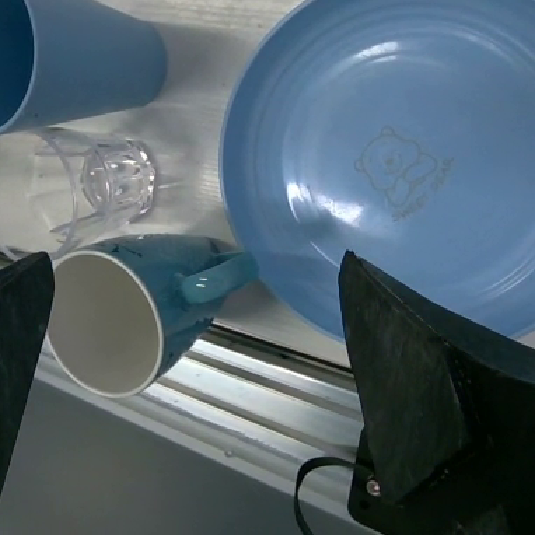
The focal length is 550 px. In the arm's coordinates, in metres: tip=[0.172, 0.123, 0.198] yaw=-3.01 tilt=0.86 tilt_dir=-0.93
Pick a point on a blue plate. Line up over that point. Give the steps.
Blue plate: pixel (427, 146)
Going straight down, the gripper lands at: (373, 186)
Gap right in the image ≈ 0.028 m
Gap up in the image ≈ 0.022 m
Image right, in the arm's axes = (cos(yaw), sin(yaw)) = (cos(-3.01), sin(-3.01)) = (-0.991, -0.131)
Image up, in the arm's axes = (-sin(yaw), cos(yaw)) = (0.131, -0.991)
Move = gap right × image right + gap up × image up = 0.028 × (-0.991, -0.131) + 0.022 × (0.131, -0.991) = (-0.025, -0.025) m
Target = tip + move = (0.172, 0.123) + (-0.025, -0.025) = (0.147, 0.098) m
Length of the move = √((-0.025)² + (-0.025)²) = 0.035 m
Lined up before the move (within 0.02 m)? 0.035 ≥ 0.02, so no
